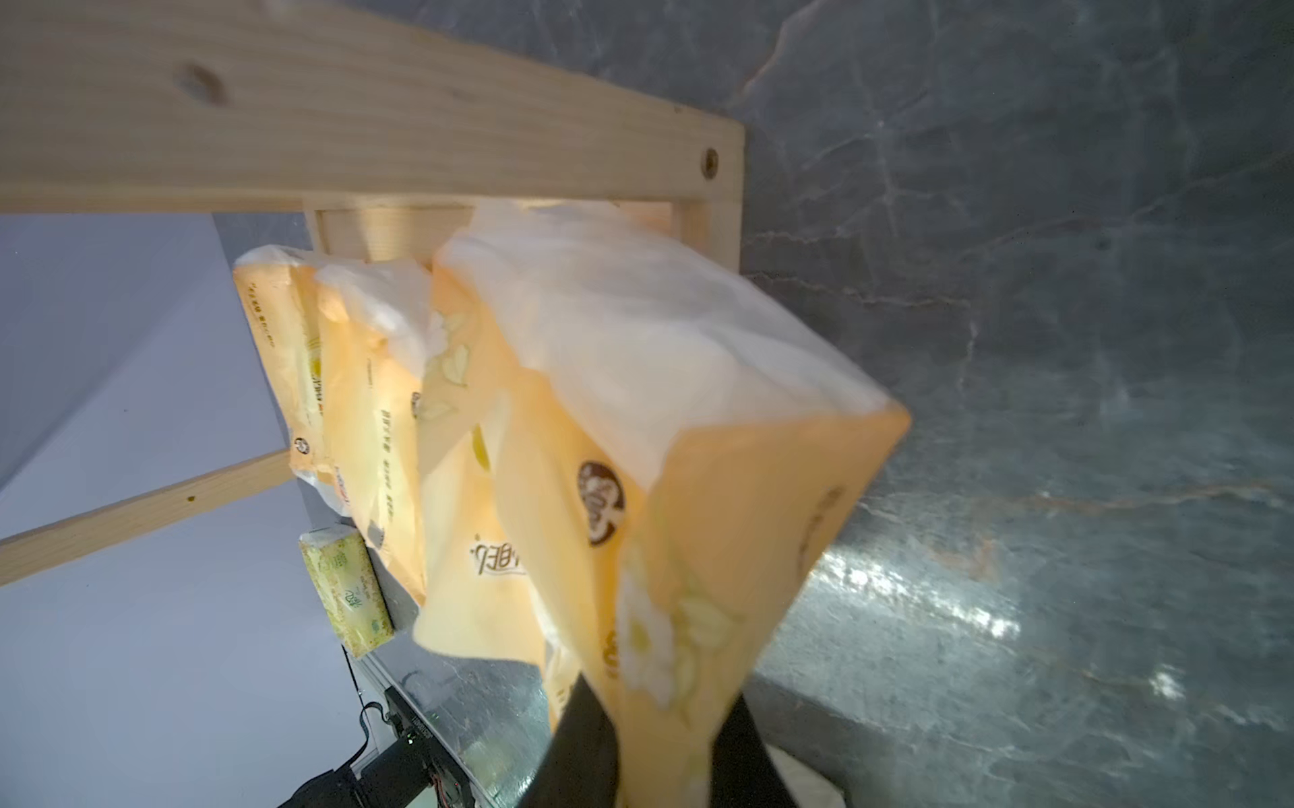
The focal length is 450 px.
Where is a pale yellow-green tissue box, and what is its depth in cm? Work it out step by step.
Pixel: (334, 553)
Edges: (325, 528), (369, 650)
Apparent size = sqrt((369 - 325)^2 + (650 - 528)^2) = 130 px
True size ≈ 13.3 cm
Distance = focal length * true size / apparent size = 450 * 13.3 / 130 = 46.0 cm
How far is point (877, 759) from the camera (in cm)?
15.3
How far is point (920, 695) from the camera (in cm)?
13.7
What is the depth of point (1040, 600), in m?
0.111
